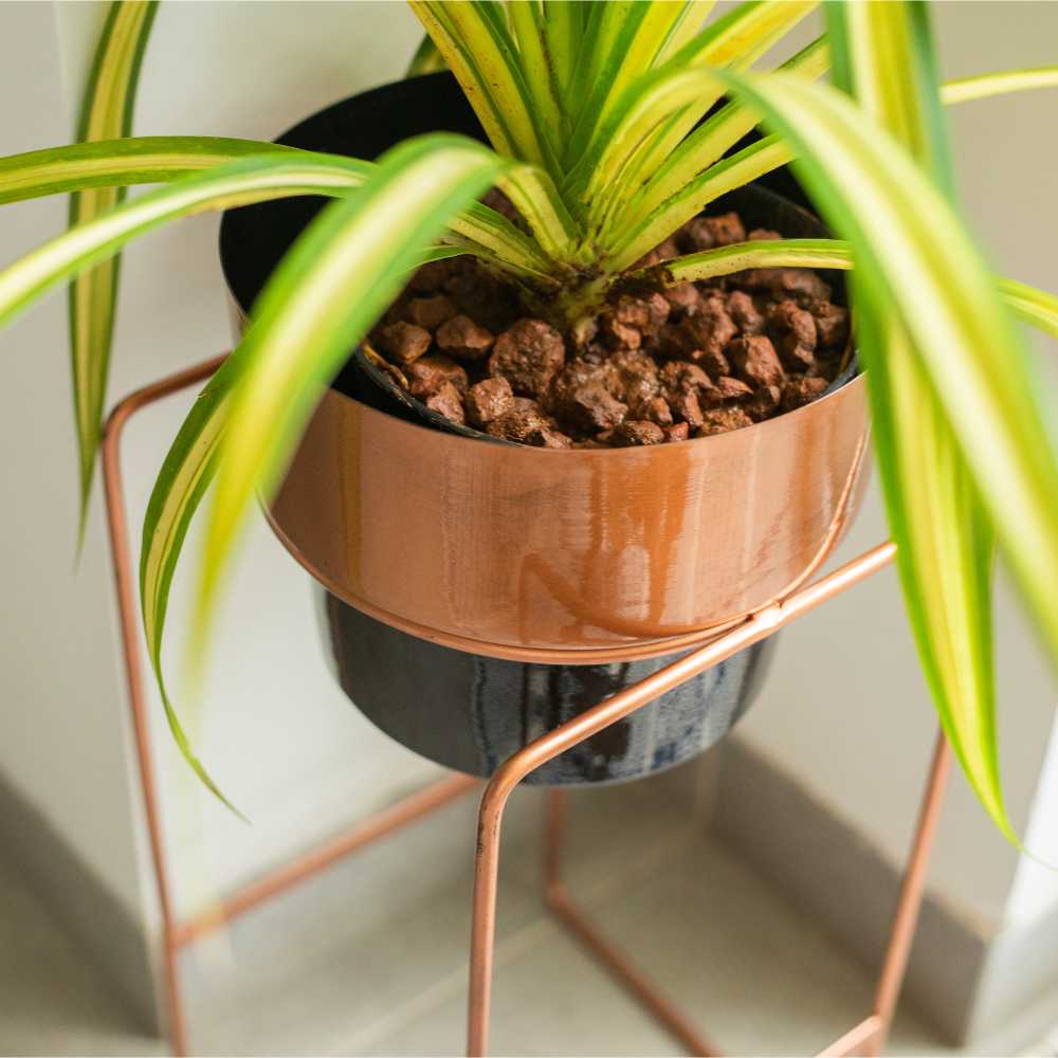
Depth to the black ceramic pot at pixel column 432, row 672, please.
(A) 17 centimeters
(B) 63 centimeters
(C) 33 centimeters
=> (B) 63 centimeters
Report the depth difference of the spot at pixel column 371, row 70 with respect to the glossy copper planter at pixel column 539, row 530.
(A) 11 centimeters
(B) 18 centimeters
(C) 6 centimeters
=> (B) 18 centimeters
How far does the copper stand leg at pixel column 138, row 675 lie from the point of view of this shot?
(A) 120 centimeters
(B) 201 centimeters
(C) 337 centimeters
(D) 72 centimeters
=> (D) 72 centimeters
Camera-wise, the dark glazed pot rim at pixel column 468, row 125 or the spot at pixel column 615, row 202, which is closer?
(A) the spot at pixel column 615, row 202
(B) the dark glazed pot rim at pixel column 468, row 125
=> (A) the spot at pixel column 615, row 202
